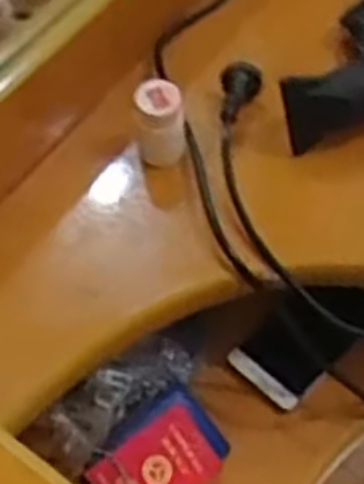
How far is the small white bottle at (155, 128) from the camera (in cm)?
74.3
